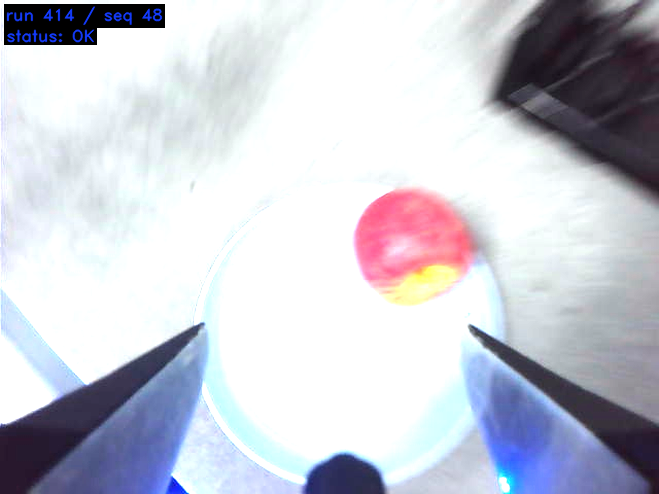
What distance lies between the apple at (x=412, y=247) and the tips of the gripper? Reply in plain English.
Estimated at 0.135 m.
